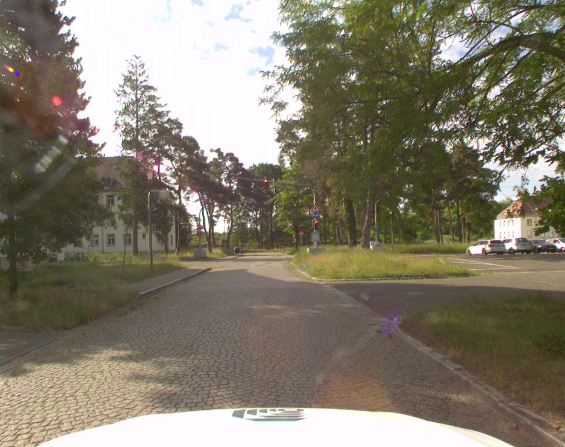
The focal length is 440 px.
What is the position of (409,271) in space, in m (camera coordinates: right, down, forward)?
(5.41, 2.06, 19.13)

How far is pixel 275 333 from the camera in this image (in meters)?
7.47

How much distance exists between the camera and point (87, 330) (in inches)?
335

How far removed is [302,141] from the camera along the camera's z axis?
10.3 m

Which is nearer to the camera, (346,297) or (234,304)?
(234,304)

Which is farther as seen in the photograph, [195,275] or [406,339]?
[195,275]

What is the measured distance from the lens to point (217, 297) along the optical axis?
12614 millimetres

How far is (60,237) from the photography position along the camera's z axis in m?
11.9

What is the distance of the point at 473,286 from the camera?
14.1 metres

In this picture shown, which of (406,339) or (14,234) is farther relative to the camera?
(14,234)

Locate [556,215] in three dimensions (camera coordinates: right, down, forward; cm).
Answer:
(240, -7, 402)

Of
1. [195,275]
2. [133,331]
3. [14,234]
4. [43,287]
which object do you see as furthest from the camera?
[195,275]

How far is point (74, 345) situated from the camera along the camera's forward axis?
23.6 feet

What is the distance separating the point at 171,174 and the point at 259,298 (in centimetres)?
4311

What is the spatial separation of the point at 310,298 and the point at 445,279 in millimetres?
7835

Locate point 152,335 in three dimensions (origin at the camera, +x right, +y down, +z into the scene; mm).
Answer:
(-2301, 1947, 7611)

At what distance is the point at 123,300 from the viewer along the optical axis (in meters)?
12.1

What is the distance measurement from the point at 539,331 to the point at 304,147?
599cm

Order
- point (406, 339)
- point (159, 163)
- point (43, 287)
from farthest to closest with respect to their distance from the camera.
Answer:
1. point (159, 163)
2. point (43, 287)
3. point (406, 339)

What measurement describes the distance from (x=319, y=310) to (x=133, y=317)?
4.22 metres

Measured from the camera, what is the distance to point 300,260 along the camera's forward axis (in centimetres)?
2946

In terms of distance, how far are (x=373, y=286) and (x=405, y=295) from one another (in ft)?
8.42

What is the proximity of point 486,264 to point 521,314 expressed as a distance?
1844 cm
